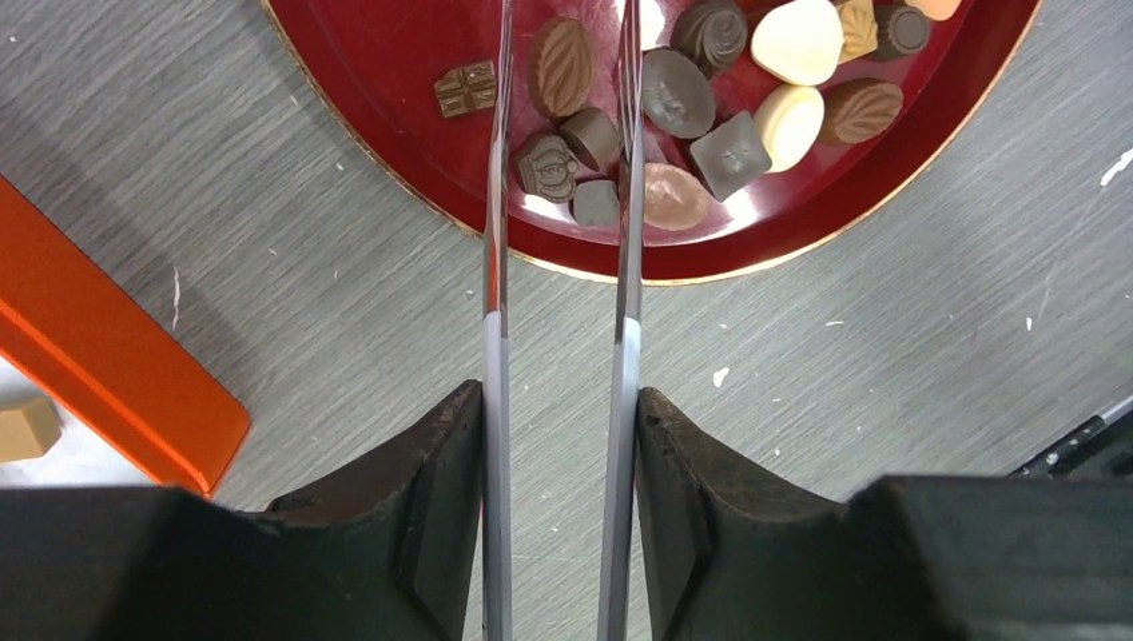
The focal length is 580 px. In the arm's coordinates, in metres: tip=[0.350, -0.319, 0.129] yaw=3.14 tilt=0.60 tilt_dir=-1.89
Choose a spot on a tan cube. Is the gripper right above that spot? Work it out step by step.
Tan cube: pixel (30, 419)
Going straight down, the gripper lands at: (508, 290)
Error right in the picture ≈ -0.181 m
Error up in the picture ≈ -0.034 m
Picture right, in the arm's axes = (cos(yaw), sin(yaw)) = (cos(3.14), sin(3.14)) = (-1.000, 0.002)
Picture up, in the arm's axes = (-sin(yaw), cos(yaw)) = (-0.002, -1.000)
Move = error right × picture right + error up × picture up = -0.181 × (-1.000, 0.002) + (-0.034) × (-0.002, -1.000) = (0.181, 0.034) m
New position = tip + move = (0.350, -0.319) + (0.181, 0.034) = (0.531, -0.285) m
Distance to move = √(0.181² + 0.034²) = 0.184 m
Lined up (within 0.02 m)? 0.184 ≥ 0.02, so no
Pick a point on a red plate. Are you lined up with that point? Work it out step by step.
Red plate: pixel (376, 47)
Going straight down, the gripper lands at: (508, 290)
Error right in the picture ≈ -0.045 m
Error up in the picture ≈ 0.095 m
Picture right, in the arm's axes = (cos(yaw), sin(yaw)) = (cos(3.14), sin(3.14)) = (-1.000, 0.002)
Picture up, in the arm's axes = (-sin(yaw), cos(yaw)) = (-0.002, -1.000)
Move = error right × picture right + error up × picture up = -0.045 × (-1.000, 0.002) + 0.095 × (-0.002, -1.000) = (0.045, -0.095) m
New position = tip + move = (0.350, -0.319) + (0.045, -0.095) = (0.395, -0.414) m
Distance to move = √(0.045² + (-0.095)²) = 0.105 m
Lined up (within 0.02 m)? 0.105 ≥ 0.02, so no
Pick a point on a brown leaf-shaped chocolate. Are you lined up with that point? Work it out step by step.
Brown leaf-shaped chocolate: pixel (560, 76)
Going straight down, the gripper lands at: (508, 290)
Error right in the picture ≈ 0.019 m
Error up in the picture ≈ 0.084 m
Picture right, in the arm's axes = (cos(yaw), sin(yaw)) = (cos(3.14), sin(3.14)) = (-1.000, 0.002)
Picture up, in the arm's axes = (-sin(yaw), cos(yaw)) = (-0.002, -1.000)
Move = error right × picture right + error up × picture up = 0.019 × (-1.000, 0.002) + 0.084 × (-0.002, -1.000) = (-0.019, -0.084) m
New position = tip + move = (0.350, -0.319) + (-0.019, -0.084) = (0.331, -0.403) m
Distance to move = √((-0.019)² + (-0.084)²) = 0.086 m
Lined up (within 0.02 m)? 0.086 ≥ 0.02, so no
